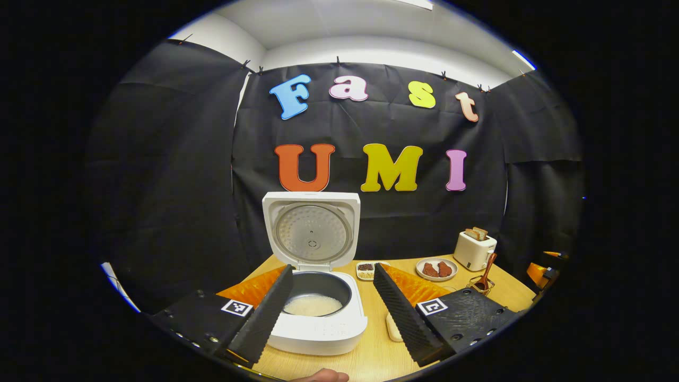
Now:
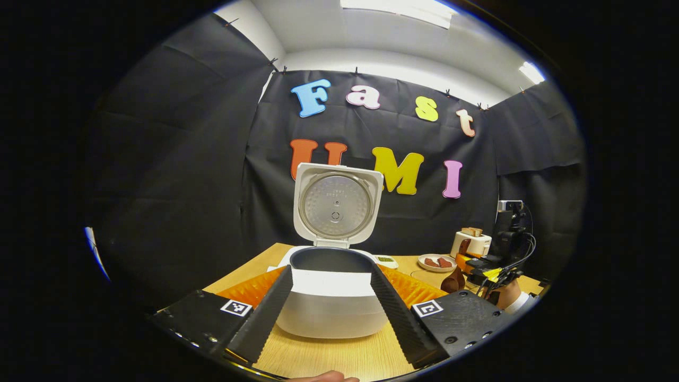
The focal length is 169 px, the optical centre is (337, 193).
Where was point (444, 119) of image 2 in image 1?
[443, 104]
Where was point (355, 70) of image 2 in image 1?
[337, 59]
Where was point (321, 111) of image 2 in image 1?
[303, 110]
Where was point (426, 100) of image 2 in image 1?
[420, 84]
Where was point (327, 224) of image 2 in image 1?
[306, 251]
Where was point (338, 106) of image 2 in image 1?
[322, 102]
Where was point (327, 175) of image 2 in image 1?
[296, 206]
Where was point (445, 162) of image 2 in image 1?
[447, 152]
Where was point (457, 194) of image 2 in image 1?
[462, 186]
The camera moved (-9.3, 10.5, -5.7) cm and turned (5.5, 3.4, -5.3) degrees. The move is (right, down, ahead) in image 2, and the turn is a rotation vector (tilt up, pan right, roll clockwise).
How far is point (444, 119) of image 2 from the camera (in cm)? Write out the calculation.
Match in image 1: (443, 104)
Lens distortion: too large to triangulate
Depth ~ 89.2 cm
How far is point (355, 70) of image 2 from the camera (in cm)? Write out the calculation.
Match in image 1: (337, 59)
Lens distortion: too large to triangulate
Depth ~ 89.8 cm
